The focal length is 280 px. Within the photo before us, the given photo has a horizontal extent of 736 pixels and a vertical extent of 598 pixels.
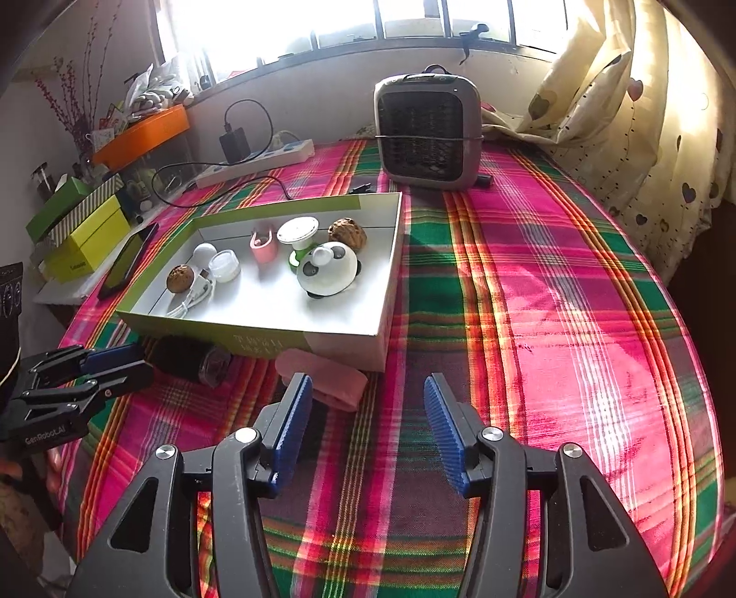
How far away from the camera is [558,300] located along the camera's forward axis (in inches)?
6.62

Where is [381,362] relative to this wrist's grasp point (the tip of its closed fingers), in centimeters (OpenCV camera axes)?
(0.7, -0.8, 1.7)

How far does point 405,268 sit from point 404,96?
0.185 meters

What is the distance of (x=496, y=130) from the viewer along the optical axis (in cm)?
38.6

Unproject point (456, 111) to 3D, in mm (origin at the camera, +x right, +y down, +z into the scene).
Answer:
(86, -188, 211)

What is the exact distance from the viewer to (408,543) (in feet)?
0.303

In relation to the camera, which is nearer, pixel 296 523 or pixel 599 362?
pixel 296 523

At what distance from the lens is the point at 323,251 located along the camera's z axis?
19.7 cm

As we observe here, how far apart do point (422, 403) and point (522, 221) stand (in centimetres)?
20.5

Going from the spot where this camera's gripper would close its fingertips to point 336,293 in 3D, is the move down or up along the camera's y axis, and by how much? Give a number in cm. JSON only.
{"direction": "up", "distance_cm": 4.7}

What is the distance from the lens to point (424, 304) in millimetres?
184

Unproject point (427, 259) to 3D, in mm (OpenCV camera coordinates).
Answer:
(48, -38, 215)

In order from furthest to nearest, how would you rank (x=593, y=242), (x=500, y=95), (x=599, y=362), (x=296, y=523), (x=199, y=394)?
(x=500, y=95) → (x=593, y=242) → (x=199, y=394) → (x=599, y=362) → (x=296, y=523)

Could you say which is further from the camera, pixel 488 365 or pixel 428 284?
pixel 428 284

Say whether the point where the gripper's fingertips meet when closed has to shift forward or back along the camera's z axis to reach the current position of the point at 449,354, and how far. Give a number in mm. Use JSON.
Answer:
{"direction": "forward", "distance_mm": 28}

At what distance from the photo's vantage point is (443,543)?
0.295 feet

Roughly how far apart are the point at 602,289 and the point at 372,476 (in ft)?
0.700

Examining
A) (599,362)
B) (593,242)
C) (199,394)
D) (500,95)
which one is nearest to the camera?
(599,362)

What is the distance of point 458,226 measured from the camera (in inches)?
9.47

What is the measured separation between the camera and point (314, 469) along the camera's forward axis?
0.123 m

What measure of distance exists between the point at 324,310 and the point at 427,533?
0.150 metres

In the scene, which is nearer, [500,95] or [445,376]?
[445,376]

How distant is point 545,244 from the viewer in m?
0.211

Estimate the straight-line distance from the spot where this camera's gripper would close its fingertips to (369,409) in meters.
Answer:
0.021

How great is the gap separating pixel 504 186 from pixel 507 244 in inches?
5.07

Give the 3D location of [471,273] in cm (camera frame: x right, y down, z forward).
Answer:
(7.8, -2.6, 19.8)

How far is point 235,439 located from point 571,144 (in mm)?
574
